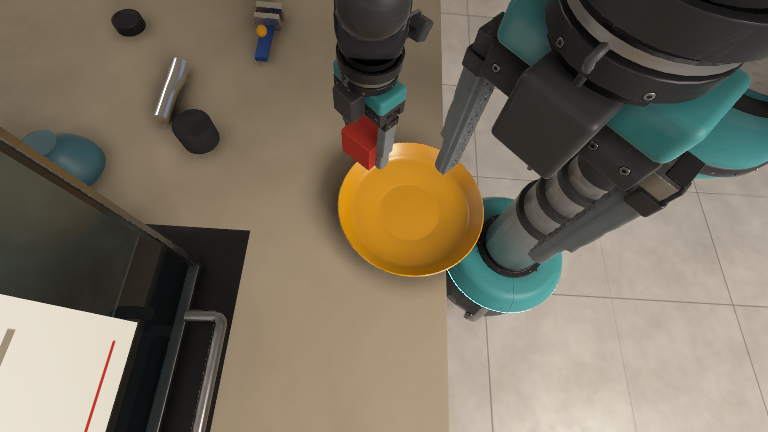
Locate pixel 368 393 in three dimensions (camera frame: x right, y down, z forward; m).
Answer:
(-0.024, 0.274, 0.564)

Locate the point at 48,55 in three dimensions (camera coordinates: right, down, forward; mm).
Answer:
(-709, -339, 773)

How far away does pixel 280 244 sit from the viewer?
646 mm

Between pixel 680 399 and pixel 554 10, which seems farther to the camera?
pixel 680 399

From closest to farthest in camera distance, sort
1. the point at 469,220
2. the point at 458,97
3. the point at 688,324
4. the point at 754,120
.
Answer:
the point at 458,97 < the point at 754,120 < the point at 469,220 < the point at 688,324

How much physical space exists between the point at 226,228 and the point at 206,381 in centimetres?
25.8

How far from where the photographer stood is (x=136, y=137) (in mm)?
711

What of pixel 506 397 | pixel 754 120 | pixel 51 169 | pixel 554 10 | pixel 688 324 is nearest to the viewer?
pixel 554 10

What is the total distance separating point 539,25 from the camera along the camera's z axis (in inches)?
5.20

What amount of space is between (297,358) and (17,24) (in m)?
0.952

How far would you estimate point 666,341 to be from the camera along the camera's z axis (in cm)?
138.0

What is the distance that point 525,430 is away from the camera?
4.053 ft

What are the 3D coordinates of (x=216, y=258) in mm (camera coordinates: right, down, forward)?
(-288, 73, 630)

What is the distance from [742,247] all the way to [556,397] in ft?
3.544

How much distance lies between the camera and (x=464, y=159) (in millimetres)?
1635

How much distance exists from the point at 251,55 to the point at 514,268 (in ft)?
2.764

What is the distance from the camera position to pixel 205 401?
487mm

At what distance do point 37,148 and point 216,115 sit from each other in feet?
0.938

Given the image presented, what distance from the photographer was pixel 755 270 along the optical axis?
4.971 ft

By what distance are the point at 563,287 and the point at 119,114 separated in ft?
4.920

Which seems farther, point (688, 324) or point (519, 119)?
point (688, 324)

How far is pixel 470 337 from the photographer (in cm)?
134.1
